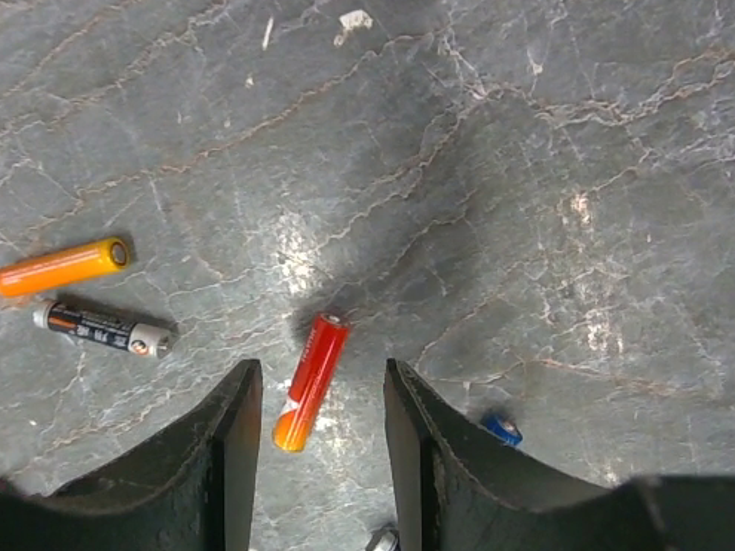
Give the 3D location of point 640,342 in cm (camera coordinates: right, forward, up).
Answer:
(7.2, 15.6, -1.8)

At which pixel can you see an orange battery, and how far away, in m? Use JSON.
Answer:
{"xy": [63, 268], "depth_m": 0.167}

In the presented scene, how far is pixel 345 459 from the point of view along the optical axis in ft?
0.580

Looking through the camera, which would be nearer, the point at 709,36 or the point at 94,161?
the point at 709,36

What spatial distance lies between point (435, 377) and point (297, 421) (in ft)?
0.137

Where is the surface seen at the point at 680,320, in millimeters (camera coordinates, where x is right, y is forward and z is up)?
(81, 154, -12)

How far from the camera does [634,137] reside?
0.146 metres

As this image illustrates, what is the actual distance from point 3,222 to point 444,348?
0.469ft

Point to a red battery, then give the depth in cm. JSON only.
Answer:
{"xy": [317, 360], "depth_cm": 16.2}

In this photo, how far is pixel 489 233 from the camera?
156 mm

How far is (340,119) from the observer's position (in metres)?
0.156

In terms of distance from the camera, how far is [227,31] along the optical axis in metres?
0.155

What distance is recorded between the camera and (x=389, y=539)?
0.174m

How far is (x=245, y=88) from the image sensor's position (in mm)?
158

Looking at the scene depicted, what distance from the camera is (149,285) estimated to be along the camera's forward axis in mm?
174

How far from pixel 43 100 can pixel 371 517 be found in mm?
161

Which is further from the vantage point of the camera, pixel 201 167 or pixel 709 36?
pixel 201 167

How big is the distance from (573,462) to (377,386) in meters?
0.059
